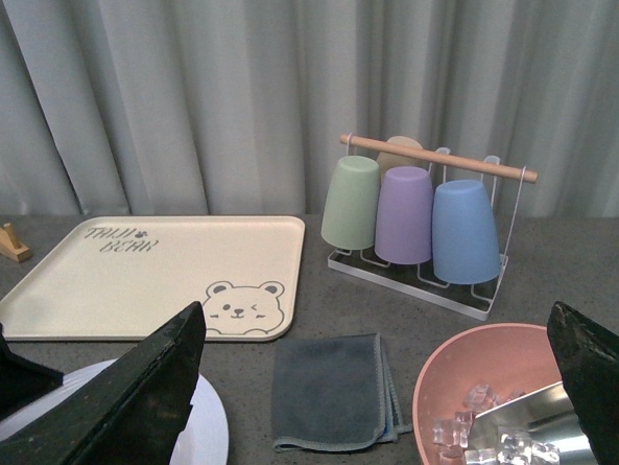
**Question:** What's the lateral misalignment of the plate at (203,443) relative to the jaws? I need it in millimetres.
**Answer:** left by 122 mm

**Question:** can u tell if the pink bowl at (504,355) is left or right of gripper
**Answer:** right

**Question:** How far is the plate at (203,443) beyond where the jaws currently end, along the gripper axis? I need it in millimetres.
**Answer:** 135 mm

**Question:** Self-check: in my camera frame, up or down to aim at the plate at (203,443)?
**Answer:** down

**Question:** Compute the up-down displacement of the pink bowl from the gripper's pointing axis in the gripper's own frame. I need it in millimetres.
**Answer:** down by 227 mm

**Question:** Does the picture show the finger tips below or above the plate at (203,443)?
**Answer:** above

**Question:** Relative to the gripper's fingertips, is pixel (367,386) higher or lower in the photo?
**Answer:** lower

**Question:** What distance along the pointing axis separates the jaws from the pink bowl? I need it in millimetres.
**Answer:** 189 mm

